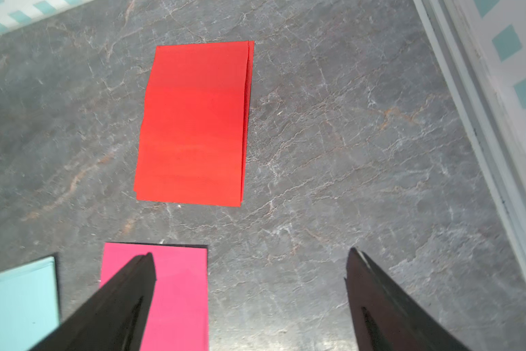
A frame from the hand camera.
Question: lateral offset of the red paper seen at <193, 121> from the end effector's fingertips. No need to be exact. Tell me briefly.
Answer: Something like 3 inches to the left.

Question: By how much should the gripper move forward to bring its tips level with the red paper seen at <193, 121>? No need to be exact. Tell me briefly.
Answer: The red paper seen at <193, 121>: 9 inches.

